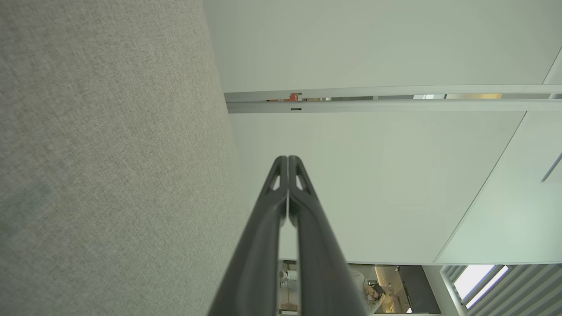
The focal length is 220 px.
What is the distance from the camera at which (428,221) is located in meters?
0.992

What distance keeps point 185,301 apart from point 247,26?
2.024 feet

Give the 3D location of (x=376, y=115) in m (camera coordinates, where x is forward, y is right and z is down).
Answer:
(0.721, 0.320, -0.114)

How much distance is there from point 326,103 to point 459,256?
1.234 meters

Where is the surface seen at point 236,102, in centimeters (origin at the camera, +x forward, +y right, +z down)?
(71.3, -15.4, -15.7)

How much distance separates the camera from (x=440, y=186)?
87.3 centimetres

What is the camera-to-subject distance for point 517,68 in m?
0.613

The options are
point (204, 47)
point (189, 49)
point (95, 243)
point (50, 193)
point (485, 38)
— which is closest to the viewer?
point (50, 193)

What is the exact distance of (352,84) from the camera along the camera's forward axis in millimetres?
661

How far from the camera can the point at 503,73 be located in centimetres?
62.3

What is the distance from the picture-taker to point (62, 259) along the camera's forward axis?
0.120m

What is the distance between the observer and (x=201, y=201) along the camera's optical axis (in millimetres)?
286

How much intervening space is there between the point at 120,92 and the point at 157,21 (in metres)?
0.094

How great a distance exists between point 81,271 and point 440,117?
91.0 cm

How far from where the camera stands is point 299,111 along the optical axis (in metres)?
0.720

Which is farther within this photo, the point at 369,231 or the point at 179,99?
the point at 369,231

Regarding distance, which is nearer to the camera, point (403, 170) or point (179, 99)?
point (179, 99)
